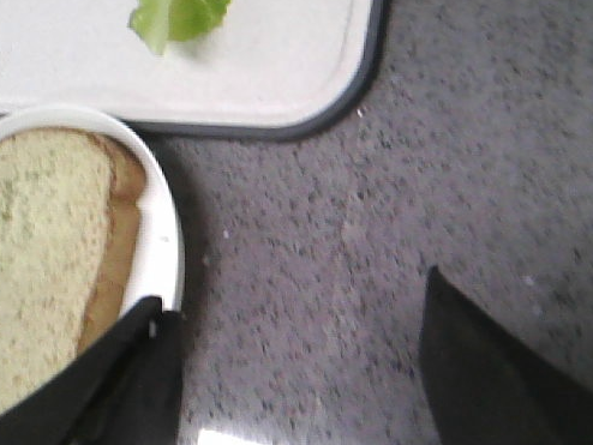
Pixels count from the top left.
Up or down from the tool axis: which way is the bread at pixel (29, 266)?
Go down.
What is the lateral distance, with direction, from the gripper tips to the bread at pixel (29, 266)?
From here, 12.1 cm left.
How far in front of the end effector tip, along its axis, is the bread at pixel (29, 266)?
Approx. 14.0 cm.
